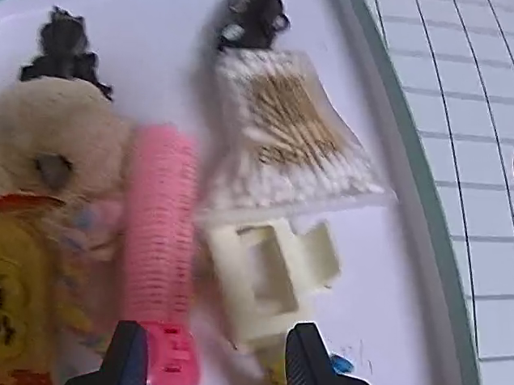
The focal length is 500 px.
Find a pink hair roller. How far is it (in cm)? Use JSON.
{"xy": [160, 226], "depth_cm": 19.3}
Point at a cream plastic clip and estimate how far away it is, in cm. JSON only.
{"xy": [272, 274], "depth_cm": 18.8}
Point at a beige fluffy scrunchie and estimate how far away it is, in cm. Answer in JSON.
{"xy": [49, 141], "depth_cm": 20.2}
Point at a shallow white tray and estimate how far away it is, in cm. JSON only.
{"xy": [434, 217], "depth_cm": 19.8}
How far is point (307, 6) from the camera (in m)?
0.289
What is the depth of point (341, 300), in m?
0.209
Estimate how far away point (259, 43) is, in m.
0.247
